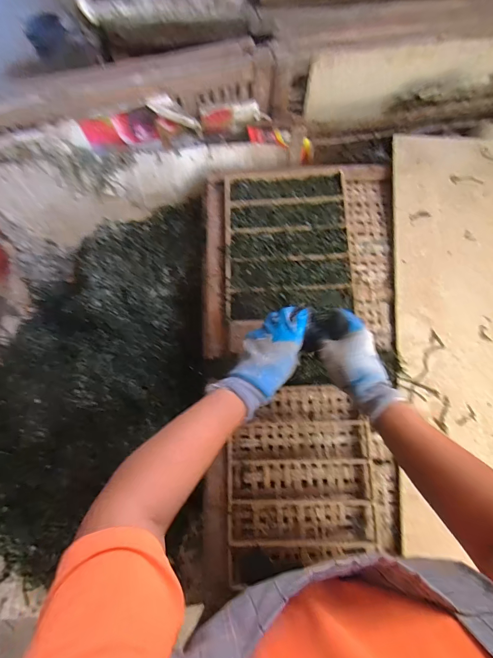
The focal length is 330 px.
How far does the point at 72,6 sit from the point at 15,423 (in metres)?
1.516

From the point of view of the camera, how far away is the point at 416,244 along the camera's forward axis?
61.5 cm

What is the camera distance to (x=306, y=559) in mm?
520

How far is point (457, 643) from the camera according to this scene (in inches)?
7.81

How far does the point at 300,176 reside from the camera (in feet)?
2.140

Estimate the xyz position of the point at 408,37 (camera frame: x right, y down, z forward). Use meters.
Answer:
(0.328, -0.587, 0.664)

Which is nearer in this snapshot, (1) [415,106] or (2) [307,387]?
(2) [307,387]

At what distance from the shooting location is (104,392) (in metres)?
0.546

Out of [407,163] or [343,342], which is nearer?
[343,342]

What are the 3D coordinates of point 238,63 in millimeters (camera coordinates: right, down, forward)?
(-15, -514, 639)

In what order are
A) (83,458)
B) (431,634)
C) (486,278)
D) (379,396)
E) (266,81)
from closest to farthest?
(431,634) → (379,396) → (83,458) → (486,278) → (266,81)

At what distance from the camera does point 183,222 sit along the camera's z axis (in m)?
0.767

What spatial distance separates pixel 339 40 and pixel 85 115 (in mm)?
535

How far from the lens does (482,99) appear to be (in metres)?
0.676

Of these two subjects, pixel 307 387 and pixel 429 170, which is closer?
pixel 307 387

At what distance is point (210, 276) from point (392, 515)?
0.510 metres

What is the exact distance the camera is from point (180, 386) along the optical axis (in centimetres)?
64.9

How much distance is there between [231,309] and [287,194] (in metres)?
0.255

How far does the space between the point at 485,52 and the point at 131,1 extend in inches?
48.61

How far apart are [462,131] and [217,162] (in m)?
0.555

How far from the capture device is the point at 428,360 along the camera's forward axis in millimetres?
575

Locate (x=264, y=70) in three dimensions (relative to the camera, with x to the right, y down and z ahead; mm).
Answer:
(35, -510, 650)

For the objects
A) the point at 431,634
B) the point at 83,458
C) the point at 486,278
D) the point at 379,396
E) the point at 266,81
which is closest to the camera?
the point at 431,634
